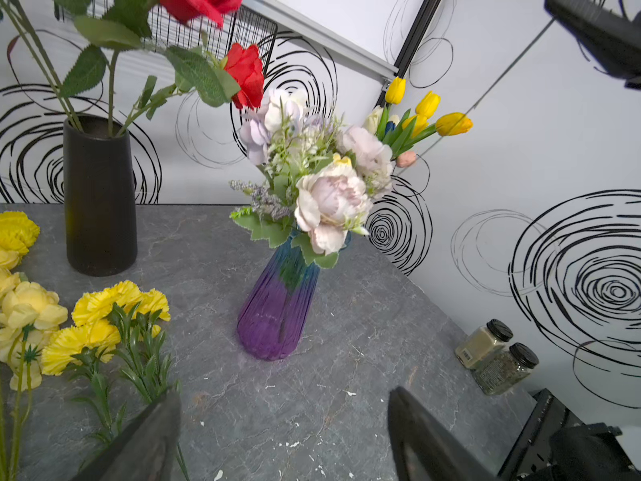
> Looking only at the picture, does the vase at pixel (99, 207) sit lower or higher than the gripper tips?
Higher.
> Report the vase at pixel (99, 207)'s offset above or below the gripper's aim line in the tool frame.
Down: 38 mm.
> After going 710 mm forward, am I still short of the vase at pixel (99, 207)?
No.
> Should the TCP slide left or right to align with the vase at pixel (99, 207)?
Left.
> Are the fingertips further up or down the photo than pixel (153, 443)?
Up.
